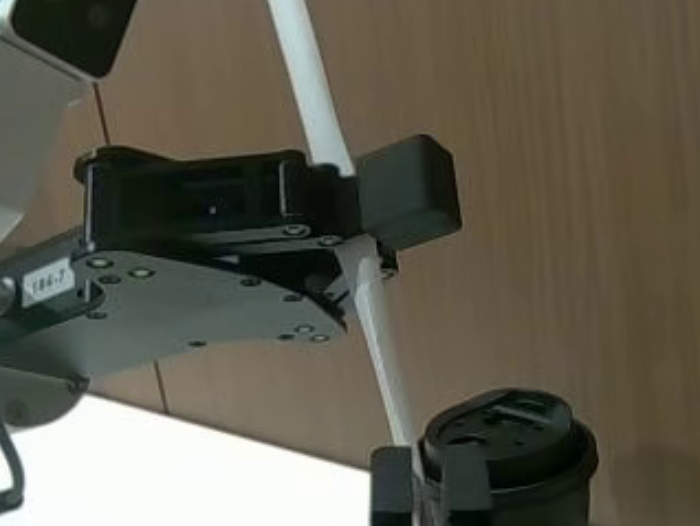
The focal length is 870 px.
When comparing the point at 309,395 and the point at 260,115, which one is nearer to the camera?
the point at 260,115

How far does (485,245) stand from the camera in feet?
1.642

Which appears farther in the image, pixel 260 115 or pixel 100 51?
pixel 260 115

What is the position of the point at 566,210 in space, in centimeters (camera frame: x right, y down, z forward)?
(11.5, -2.8, 45.8)

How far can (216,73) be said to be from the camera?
2.017 feet

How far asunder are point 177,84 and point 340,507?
328 millimetres

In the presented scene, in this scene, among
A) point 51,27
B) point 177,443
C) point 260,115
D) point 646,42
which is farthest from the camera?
point 177,443

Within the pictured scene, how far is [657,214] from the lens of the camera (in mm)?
425

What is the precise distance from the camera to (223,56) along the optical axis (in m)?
0.606

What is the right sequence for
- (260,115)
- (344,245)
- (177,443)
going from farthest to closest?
(177,443) > (260,115) > (344,245)

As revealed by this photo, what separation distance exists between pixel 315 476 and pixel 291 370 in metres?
0.081

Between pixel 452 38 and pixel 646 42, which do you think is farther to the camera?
pixel 452 38

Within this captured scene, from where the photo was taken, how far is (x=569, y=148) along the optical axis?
44.8cm

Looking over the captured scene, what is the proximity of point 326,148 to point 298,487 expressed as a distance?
45.1 centimetres

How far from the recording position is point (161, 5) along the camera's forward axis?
0.634 metres

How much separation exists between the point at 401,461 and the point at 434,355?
1.285 ft

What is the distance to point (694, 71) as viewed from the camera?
1.290 ft

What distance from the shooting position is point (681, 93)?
0.400m

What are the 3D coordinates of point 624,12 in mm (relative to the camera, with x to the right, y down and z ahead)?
(130, -119, 408)

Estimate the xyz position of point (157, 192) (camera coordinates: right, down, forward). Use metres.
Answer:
(-0.042, -0.015, 0.189)

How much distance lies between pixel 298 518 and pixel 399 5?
33.3 cm

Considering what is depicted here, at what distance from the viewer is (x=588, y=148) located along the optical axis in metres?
0.440

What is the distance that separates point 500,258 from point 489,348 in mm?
60
